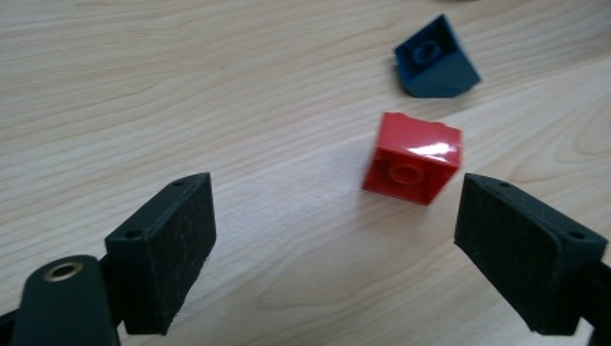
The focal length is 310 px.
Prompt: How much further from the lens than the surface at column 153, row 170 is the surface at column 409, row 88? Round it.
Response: 3 centimetres

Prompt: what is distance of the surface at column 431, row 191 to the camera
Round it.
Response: 13 centimetres

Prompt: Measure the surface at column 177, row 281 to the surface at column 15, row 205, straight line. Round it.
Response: 12 centimetres

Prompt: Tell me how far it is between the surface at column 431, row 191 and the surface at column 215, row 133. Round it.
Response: 10 centimetres

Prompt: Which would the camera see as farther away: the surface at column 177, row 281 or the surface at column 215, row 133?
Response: the surface at column 215, row 133

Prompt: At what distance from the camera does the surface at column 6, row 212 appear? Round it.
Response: 13 centimetres

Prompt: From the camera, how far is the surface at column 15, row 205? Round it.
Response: 13 centimetres

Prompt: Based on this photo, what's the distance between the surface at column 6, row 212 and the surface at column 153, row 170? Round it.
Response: 6 centimetres

